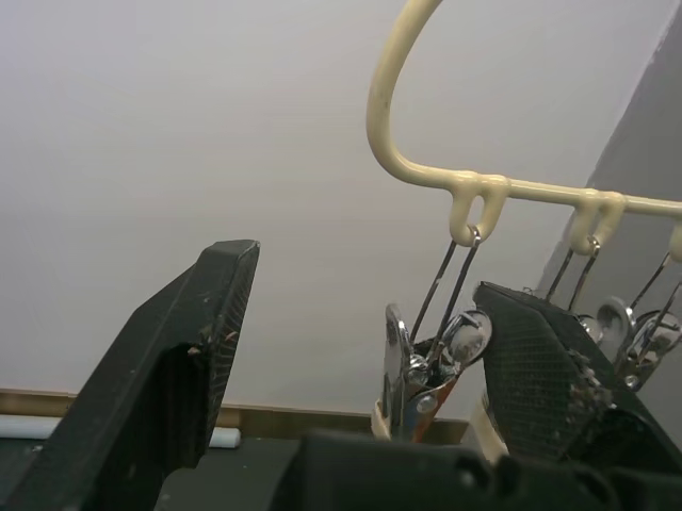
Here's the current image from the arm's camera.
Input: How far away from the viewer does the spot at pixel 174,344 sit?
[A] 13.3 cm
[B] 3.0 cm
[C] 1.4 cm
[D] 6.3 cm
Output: [D] 6.3 cm
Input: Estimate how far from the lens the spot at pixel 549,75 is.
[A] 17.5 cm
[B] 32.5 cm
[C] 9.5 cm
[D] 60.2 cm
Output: [D] 60.2 cm
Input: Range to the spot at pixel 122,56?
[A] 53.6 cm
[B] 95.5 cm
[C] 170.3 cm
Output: [A] 53.6 cm
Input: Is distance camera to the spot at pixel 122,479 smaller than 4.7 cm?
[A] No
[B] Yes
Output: [A] No
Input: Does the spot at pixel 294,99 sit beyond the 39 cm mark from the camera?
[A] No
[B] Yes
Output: [B] Yes
